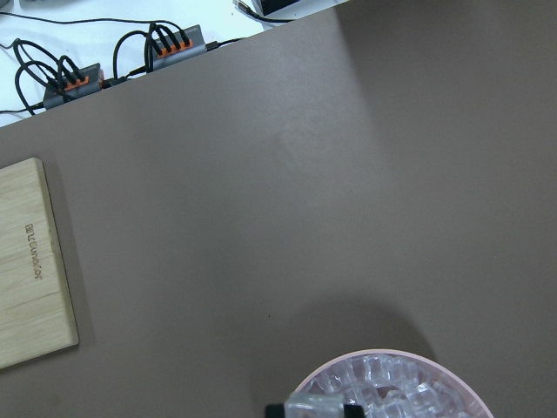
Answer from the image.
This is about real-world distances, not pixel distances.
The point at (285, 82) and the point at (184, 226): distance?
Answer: 0.221 meters
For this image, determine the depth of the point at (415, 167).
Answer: 0.471 meters
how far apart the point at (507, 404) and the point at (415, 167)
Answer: 0.269 meters
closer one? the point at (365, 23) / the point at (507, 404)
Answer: the point at (507, 404)
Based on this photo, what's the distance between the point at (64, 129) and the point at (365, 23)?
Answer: 0.413 meters
